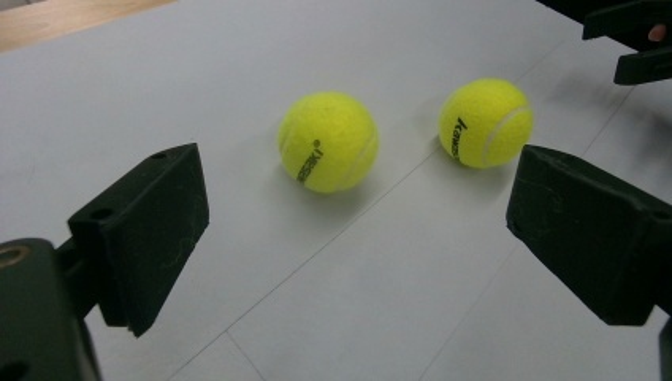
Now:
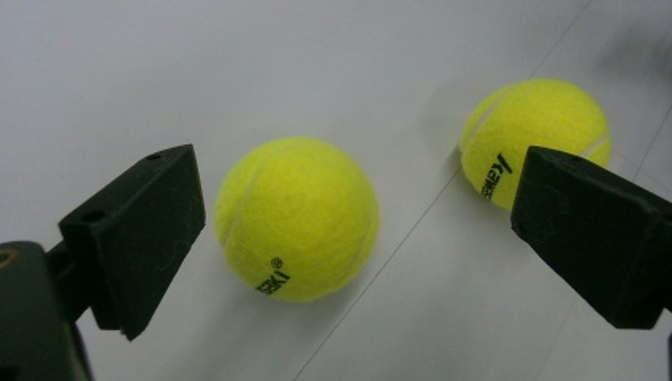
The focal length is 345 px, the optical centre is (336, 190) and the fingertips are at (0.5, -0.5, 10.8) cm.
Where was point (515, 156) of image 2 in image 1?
[468, 117]
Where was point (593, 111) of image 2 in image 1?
[516, 92]
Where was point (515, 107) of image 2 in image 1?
[468, 90]
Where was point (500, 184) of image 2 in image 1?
[461, 140]
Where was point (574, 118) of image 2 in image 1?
[502, 93]
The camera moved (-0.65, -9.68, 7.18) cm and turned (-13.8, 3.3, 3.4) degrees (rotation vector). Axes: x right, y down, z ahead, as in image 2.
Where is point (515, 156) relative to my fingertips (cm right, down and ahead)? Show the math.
Same point in image 1: (468, 117)
Lens distortion: small
Without the rotation = (468, 117) rotated by (13.8, -3.3, -3.4) degrees = (449, 18)
Shift in y = 18 - 156 = -138 px
Pixels from centre = 18 - 190 = -172 px
Depth = (focal length × move down - pixels from centre × move ahead) / shift = (345 × (-9.68) - (-172) × 7.18) / (-138) = (-3339.6 - (-1234.96)) / (-138) = -2104.64 / (-138) = 15.3 cm
Right of the camera = (x - centre x) × depth / focal length = (515 - 336) × 15.3 / 345 = 7.9 cm
Down from the camera = (y - centre y) × depth / focal length = (156 - 190) × 15.3 / 345 = -1.5 cm
Offset = (right, down, depth) - fingertips = (7.9, -1.5, 15.3) - (0.5, -0.5, 10.8) = (7.4, -1.0, 4.5) cm
Between the fingers? no
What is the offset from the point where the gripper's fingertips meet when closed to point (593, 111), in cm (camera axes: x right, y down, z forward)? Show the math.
Same point in image 1: (516, 92)
Lens distortion: small
Without the rotation = (516, 92) rotated by (13.8, -3.3, -3.4) degrees = (500, -13)
Shift in y = -13 - 111 = -124 px
Pixels from centre = -13 - 190 = -203 px
Depth = (focal length × move down - pixels from centre × move ahead) / shift = (345 × (-9.68) - (-203) × 7.18) / (-124) = (-3339.6 - (-1457.54)) / (-124) = -1882.06 / (-124) = 15.2 cm
Right of the camera ≈ 11.5 cm
Down from the camera ≈ -3.5 cm
Offset = (right, down, depth) - fingertips = (11.5, -3.5, 15.2) - (0.5, -0.5, 10.8) = (11.0, -3.0, 4.4) cm
Between the fingers? no
